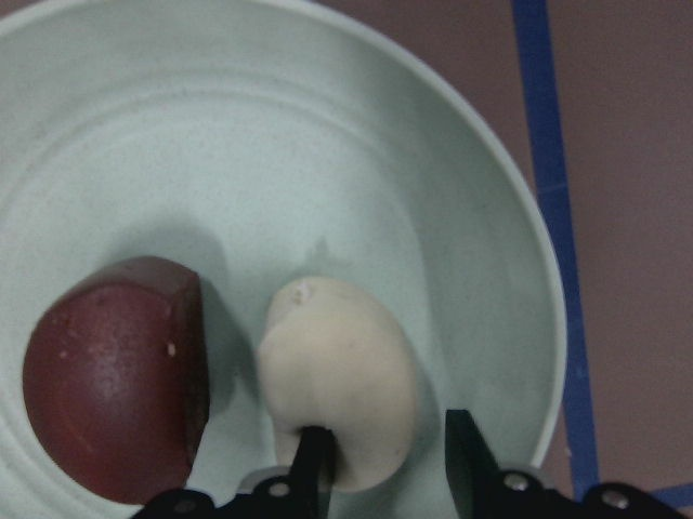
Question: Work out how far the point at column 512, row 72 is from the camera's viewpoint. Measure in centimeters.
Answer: 14.6 cm

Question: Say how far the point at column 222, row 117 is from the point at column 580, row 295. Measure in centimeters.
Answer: 12.5 cm

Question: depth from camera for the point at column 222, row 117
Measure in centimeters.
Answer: 14.2 cm

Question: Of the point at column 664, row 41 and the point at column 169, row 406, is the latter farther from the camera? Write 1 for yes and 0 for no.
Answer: 0

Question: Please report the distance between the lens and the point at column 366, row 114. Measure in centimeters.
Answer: 13.9 cm

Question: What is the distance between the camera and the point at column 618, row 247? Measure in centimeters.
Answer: 16.0 cm

